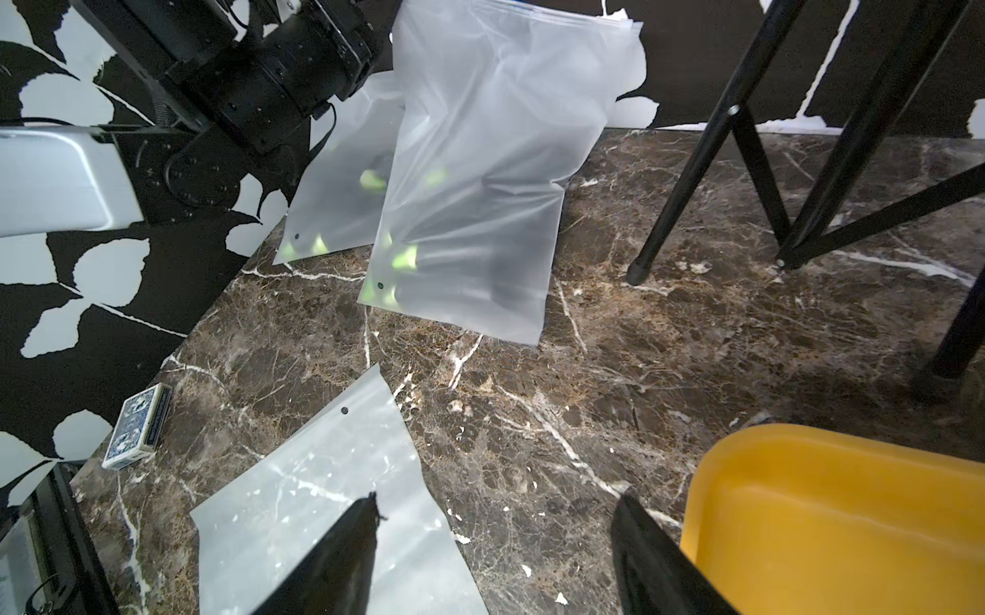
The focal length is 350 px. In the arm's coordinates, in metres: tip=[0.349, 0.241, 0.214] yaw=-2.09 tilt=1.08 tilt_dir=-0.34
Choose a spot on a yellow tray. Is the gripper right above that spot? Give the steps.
Yellow tray: at (829, 521)
Going straight down, the gripper lands at: (575, 545)
Offset right in the image ≈ 0.156 m
Offset up in the image ≈ 0.010 m
Image right, in the arm's axes = (cos(yaw), sin(yaw)) = (cos(-2.09), sin(-2.09)) = (-0.496, -0.868)
Image up, in the arm's axes = (-sin(yaw), cos(yaw)) = (0.868, -0.496)
Move = offset right × image right + offset up × image up = 0.156 × (-0.496, -0.868) + 0.010 × (0.868, -0.496) = (-0.069, -0.140) m
New position = tip + move = (0.349, 0.241) + (-0.069, -0.140) = (0.280, 0.101) m
Length of the move = √((-0.069)² + (-0.140)²) = 0.156 m
Lined up (within 0.02 m)? 0.156 ≥ 0.02, so no
